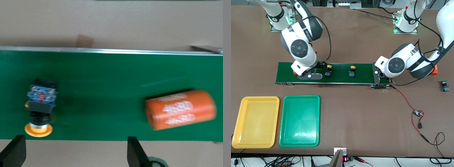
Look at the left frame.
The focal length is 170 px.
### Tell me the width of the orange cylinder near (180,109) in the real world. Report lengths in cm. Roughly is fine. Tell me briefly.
Approximately 5 cm.

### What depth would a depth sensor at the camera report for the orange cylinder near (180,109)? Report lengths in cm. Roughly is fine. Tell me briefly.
Roughly 25 cm from the viewpoint.

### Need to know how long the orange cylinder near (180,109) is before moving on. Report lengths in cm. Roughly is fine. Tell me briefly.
Roughly 10 cm at its longest.

